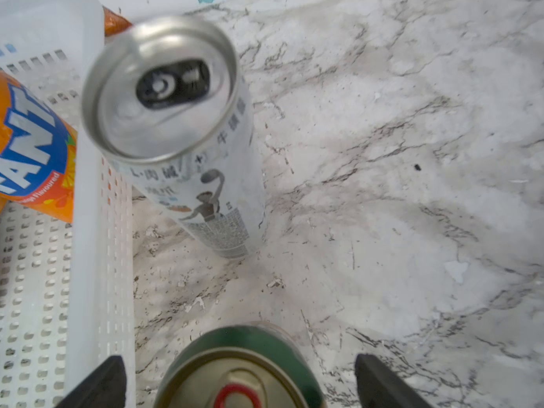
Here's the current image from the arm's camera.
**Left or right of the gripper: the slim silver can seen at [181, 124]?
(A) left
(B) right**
A

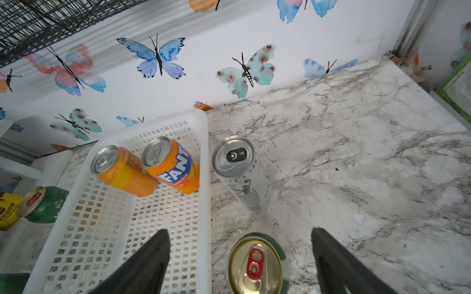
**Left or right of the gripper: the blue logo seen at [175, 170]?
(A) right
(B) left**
B

